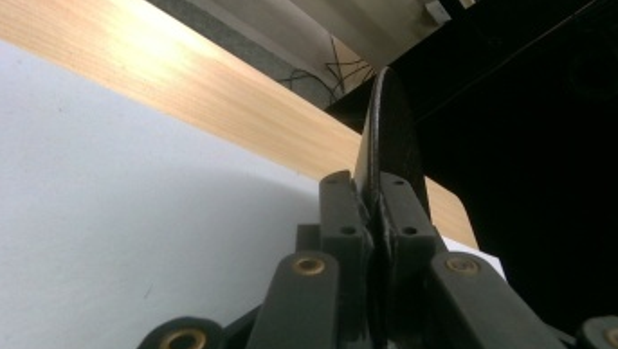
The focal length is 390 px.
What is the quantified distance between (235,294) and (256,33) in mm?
1746

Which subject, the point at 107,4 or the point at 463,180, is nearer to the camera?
the point at 107,4

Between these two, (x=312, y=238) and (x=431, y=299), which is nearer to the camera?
(x=431, y=299)

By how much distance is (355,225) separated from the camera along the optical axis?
8.6 centimetres

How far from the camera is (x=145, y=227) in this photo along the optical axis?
166mm

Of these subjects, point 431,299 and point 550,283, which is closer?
point 431,299

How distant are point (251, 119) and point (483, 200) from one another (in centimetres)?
111.7

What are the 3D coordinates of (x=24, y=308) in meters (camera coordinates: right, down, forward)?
(-0.090, 0.042, 0.125)

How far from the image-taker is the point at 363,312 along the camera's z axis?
81 millimetres

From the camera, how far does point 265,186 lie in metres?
0.235

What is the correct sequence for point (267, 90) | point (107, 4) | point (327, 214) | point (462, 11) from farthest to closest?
point (462, 11) > point (267, 90) > point (107, 4) > point (327, 214)

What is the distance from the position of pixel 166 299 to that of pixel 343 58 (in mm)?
2065

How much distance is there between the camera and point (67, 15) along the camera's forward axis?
210 millimetres

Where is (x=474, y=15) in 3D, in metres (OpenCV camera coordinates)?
(0.507, -0.486, 1.176)

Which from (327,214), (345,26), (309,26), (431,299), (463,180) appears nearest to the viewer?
(431,299)

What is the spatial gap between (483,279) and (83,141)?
0.158 metres

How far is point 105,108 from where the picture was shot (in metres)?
0.176

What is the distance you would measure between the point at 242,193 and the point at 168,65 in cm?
10.0

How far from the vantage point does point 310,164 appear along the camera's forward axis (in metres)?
0.327

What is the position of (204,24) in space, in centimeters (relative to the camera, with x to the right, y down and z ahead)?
(-40.2, -58.1, 153.0)

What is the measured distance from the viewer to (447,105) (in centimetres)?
139.1

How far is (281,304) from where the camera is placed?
0.061m

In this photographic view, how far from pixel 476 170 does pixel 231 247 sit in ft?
4.076
